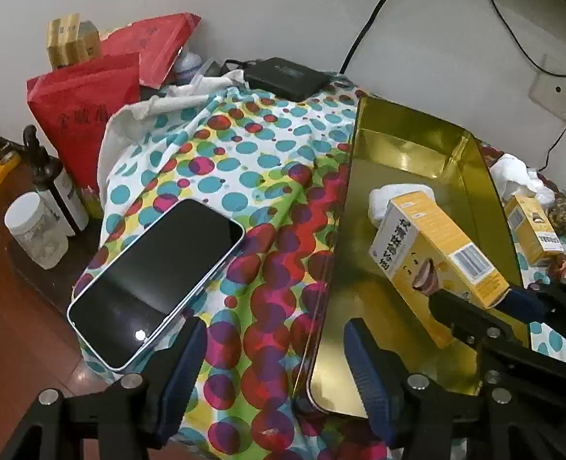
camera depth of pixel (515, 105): 13.7 inches.
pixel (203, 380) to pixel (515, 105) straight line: 21.9 inches.
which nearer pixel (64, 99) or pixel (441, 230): Pixel (441, 230).
